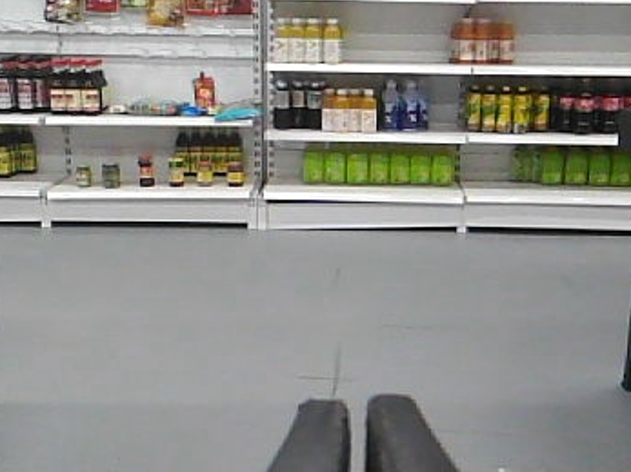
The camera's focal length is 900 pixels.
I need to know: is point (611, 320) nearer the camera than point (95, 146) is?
Yep
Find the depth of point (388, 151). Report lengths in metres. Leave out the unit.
4.03
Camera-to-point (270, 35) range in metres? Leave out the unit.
4.04
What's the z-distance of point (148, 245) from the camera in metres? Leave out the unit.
3.69
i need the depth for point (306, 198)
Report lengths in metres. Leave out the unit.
3.92
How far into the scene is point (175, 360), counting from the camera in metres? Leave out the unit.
2.58
